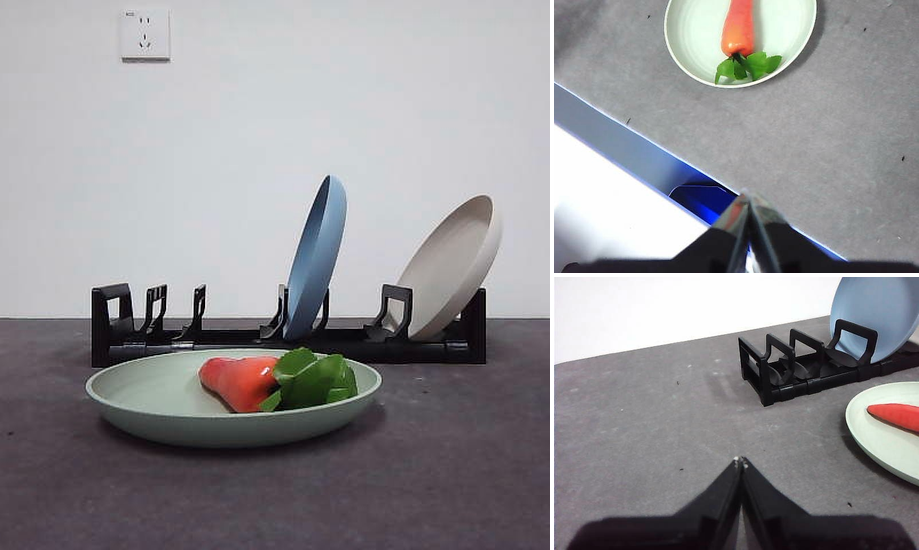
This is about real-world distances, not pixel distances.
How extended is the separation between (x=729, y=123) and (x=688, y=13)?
17.5 centimetres

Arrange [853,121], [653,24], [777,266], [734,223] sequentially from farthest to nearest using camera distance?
[653,24]
[853,121]
[734,223]
[777,266]

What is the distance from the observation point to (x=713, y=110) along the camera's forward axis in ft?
1.333

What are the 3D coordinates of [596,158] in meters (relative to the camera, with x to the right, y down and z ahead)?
(-0.186, 0.029, 0.422)

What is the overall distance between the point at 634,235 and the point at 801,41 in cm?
31.5

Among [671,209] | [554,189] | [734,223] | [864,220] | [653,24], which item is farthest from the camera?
[653,24]

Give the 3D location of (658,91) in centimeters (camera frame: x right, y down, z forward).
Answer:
(-10.6, -6.3, 43.1)

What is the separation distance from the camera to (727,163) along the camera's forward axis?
0.386 meters

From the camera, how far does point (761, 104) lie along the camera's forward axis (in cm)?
39.2

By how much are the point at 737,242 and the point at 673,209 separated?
30.7cm

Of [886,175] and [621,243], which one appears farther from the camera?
[621,243]

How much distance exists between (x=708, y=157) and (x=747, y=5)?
20.1 cm

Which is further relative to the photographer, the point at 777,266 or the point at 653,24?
the point at 653,24

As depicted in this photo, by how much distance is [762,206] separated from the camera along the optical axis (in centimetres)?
11.6

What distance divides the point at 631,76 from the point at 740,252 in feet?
1.289

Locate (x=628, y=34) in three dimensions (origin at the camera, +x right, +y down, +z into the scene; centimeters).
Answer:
(-15.8, -15.0, 46.2)

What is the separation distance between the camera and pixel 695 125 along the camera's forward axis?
408 millimetres

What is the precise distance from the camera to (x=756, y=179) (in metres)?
0.373

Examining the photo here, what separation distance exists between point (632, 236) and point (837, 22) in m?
0.373

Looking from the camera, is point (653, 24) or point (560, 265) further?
point (653, 24)

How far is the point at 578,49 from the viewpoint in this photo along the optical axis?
476 mm

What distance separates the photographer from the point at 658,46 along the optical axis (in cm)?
44.6

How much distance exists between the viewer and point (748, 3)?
0.399 m
